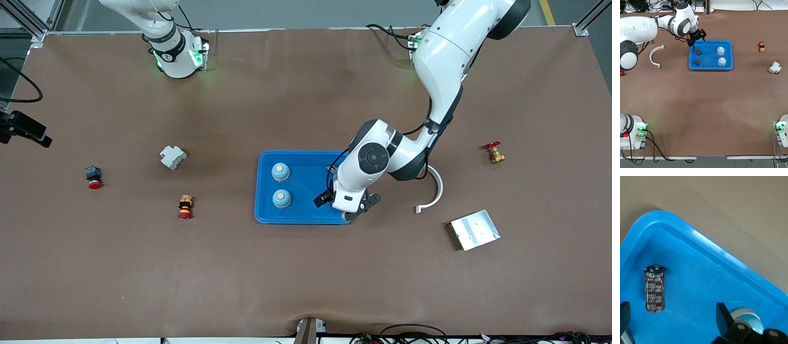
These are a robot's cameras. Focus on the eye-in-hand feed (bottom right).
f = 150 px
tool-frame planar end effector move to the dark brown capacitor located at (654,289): 27 mm left; 14 mm up
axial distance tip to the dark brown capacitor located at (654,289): 31 mm
